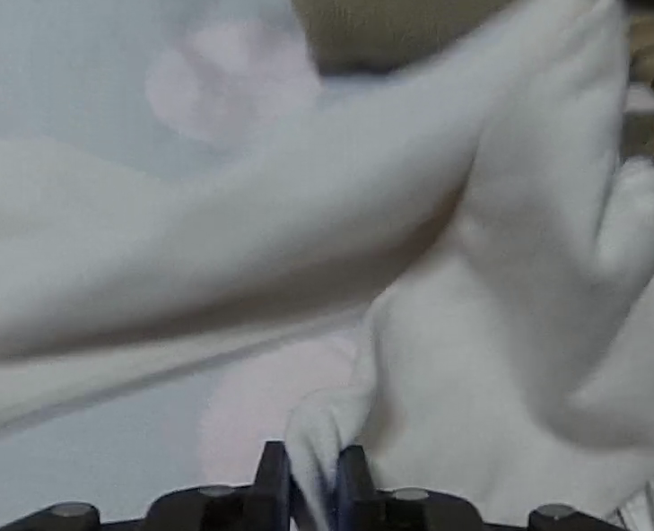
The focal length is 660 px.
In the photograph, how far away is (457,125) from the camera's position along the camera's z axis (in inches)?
7.16

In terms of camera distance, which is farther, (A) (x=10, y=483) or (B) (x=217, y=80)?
(B) (x=217, y=80)

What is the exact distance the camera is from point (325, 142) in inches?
7.30

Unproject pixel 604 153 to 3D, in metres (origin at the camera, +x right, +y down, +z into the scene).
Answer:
(0.075, -0.031, 0.170)

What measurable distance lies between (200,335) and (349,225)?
2.55 inches

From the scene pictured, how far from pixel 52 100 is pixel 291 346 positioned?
0.486 feet

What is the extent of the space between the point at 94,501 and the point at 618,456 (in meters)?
0.159

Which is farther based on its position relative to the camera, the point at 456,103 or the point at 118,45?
the point at 118,45

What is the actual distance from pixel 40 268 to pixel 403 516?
15.3 centimetres

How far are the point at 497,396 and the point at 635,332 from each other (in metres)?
0.046

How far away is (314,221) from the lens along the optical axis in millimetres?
181

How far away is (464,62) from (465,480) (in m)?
0.115

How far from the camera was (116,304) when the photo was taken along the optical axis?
0.664 ft

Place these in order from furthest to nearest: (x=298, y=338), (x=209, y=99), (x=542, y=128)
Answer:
1. (x=209, y=99)
2. (x=298, y=338)
3. (x=542, y=128)

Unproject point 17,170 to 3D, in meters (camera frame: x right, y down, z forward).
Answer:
(-0.122, -0.039, 0.246)

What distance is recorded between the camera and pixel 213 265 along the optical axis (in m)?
0.188

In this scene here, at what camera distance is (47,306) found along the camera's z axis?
20.2 cm

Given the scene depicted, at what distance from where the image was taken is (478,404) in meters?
0.175

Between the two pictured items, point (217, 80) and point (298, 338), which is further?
point (217, 80)

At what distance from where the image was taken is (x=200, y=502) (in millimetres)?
94

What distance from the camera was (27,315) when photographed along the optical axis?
0.202 m

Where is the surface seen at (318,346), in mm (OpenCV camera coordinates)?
(-3, 27, 222)

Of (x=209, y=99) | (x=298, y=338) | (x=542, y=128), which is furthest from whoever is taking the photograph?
(x=209, y=99)
